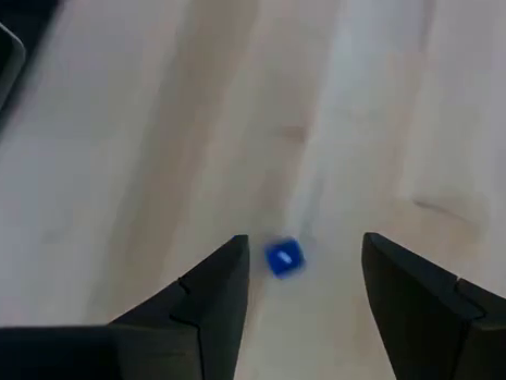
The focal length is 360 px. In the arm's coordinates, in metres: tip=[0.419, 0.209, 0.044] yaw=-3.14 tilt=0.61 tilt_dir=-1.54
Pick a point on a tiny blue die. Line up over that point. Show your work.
Tiny blue die: pixel (282, 258)
Going straight down, the gripper lands at: (306, 265)
Error right in the picture ≈ -0.011 m
Error up in the picture ≈ 0.002 m
Picture right, in the arm's axes = (cos(yaw), sin(yaw)) = (cos(-3.14), sin(-3.14)) = (-1.000, -0.002)
Picture up, in the arm's axes = (-sin(yaw), cos(yaw)) = (0.002, -1.000)
Move = error right × picture right + error up × picture up = -0.011 × (-1.000, -0.002) + 0.002 × (0.002, -1.000) = (0.011, -0.002) m
New position = tip + move = (0.419, 0.209) + (0.011, -0.002) = (0.430, 0.207) m
Distance to move = √(0.011² + (-0.002)²) = 0.011 m
Lined up before moving (within 0.02 m)? 0.011 < 0.02, so yes
